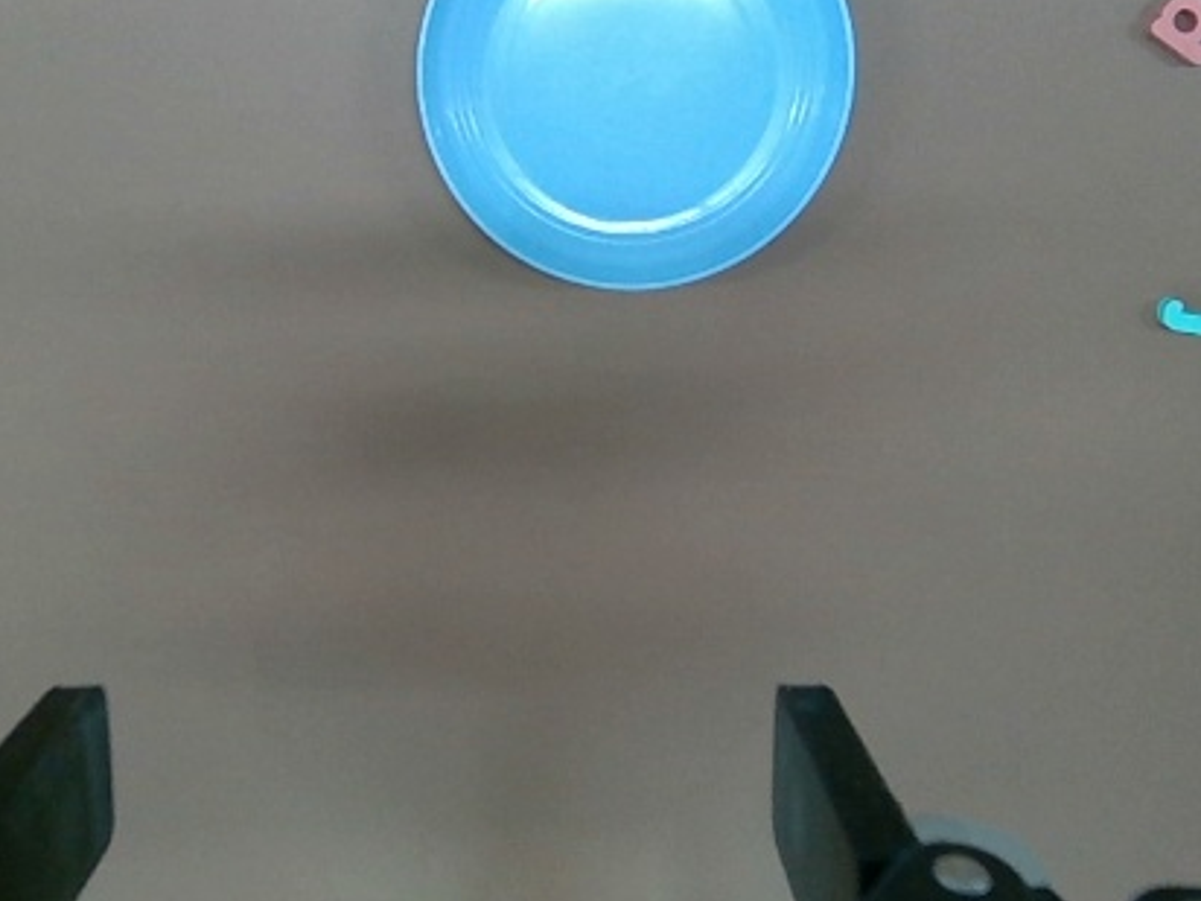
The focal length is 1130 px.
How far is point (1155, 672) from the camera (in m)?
0.60
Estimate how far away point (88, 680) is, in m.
0.61
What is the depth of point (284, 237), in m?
0.56
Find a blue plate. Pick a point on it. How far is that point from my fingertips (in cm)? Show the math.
Where the fingertips would meet: at (445, 711), depth ~ 16.4 cm
Blue plate: at (634, 53), depth ~ 52.6 cm
Ahead = object depth - fingertip depth = 52.6 - 16.4 = 36.2 cm
Right of the fingertips ~ 6.5 cm
Down from the fingertips ~ -16.9 cm
Distance = sqrt(ahead**2 + right**2 + down**2) = sqrt(36.2**2 + 6.5**2 + (-16.9)**2) = 40.5 cm
